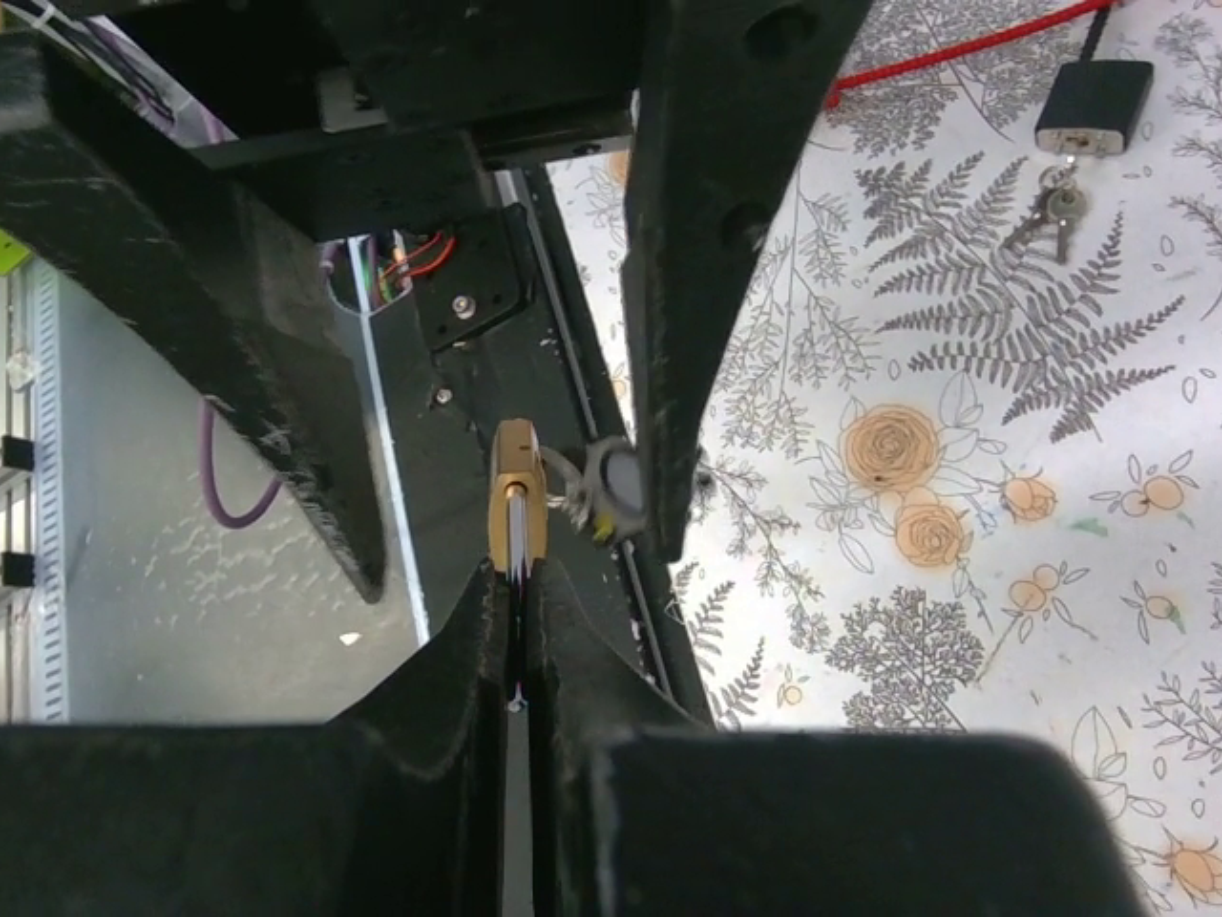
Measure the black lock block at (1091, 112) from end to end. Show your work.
True span ≈ 3.7 cm
Edges: (1089, 152), (1096, 59)
Span in pixels = √((1096 - 1089)² + (152 - 59)²) = 93 px
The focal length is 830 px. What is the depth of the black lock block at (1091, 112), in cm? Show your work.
Depth = focal length · true span / span in pixels = 830 · 3.7 / 93 = 33.0 cm
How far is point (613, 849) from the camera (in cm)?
3.2
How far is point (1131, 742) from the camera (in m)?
0.298
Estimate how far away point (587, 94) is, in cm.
12.7
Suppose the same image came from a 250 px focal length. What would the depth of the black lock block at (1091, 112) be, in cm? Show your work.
Depth = focal length · true span / span in pixels = 250 · 3.7 / 93 = 9.9 cm
